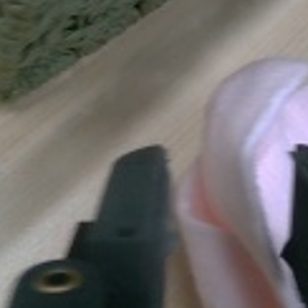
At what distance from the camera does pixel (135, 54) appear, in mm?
175 millimetres.
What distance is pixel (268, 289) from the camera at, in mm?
102 millimetres.
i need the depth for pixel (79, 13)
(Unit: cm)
14.3 centimetres.
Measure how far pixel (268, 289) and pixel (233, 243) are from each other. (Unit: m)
0.012 metres.
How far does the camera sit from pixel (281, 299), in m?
0.097 metres.
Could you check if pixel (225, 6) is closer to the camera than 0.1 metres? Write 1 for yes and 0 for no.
0
